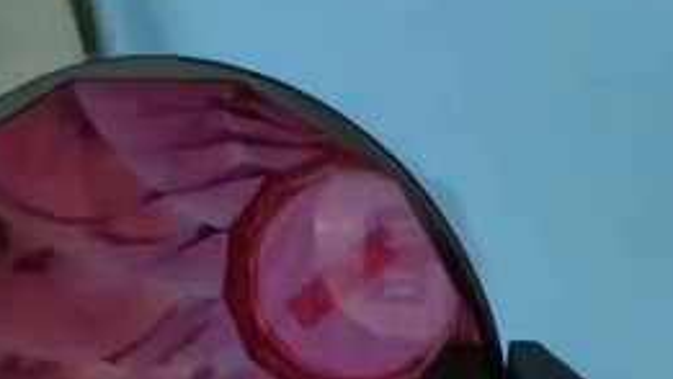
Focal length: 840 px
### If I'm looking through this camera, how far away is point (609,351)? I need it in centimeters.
~32.9 centimeters

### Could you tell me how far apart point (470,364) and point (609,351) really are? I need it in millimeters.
~262 millimeters

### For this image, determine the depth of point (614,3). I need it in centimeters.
~30.9 centimeters

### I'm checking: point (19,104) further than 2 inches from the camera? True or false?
true

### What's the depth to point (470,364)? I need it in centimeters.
~9.1 centimeters

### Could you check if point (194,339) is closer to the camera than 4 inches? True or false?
false

